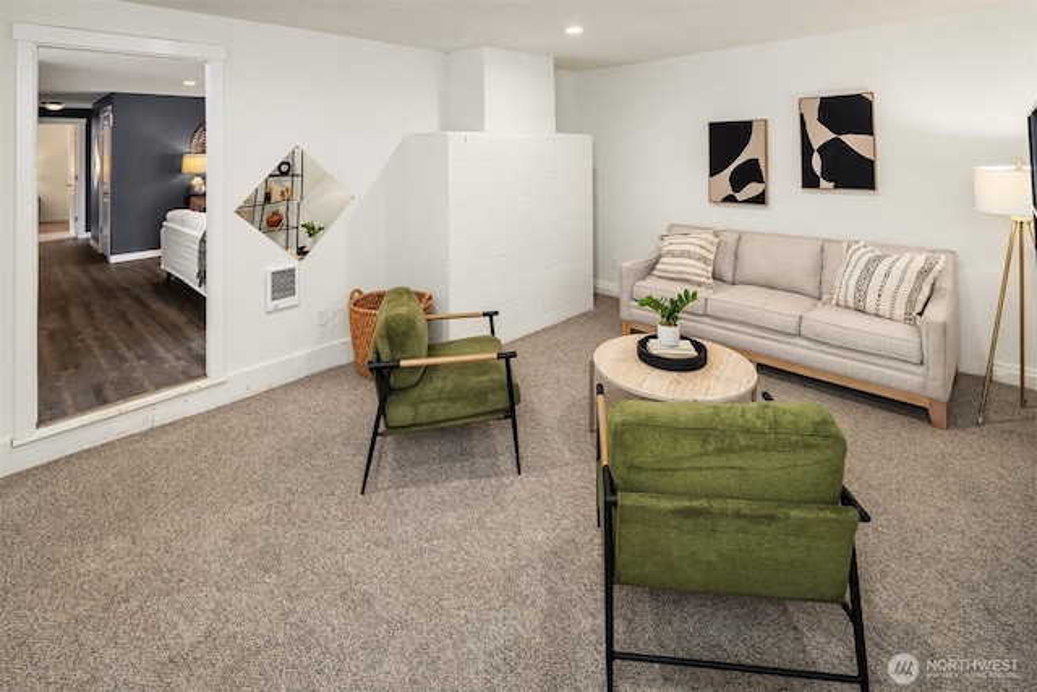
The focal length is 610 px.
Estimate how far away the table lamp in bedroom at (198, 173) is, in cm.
368.0
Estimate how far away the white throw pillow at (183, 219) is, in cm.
373.2
